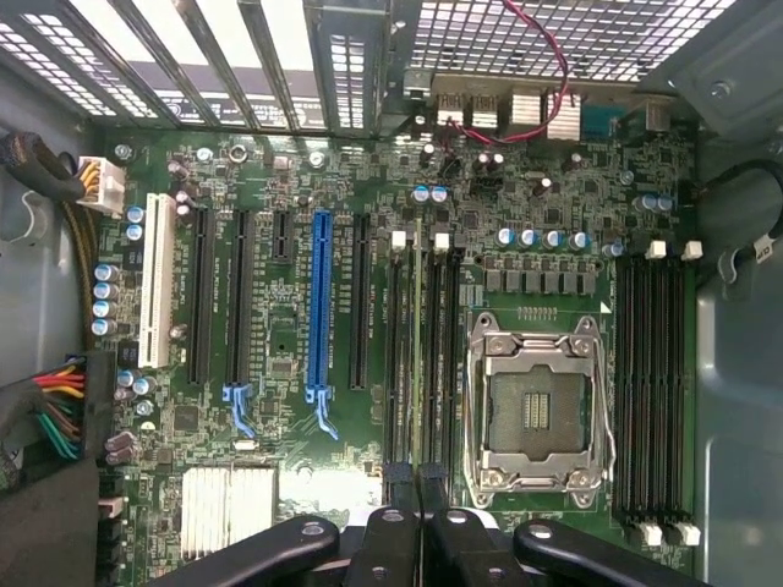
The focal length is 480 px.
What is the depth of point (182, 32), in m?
0.167
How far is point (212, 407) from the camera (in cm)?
24.8
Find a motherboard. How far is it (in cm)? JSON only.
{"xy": [330, 311], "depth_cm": 25.3}
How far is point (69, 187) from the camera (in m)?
0.201
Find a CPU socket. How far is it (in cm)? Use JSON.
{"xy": [536, 410], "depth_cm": 25.5}
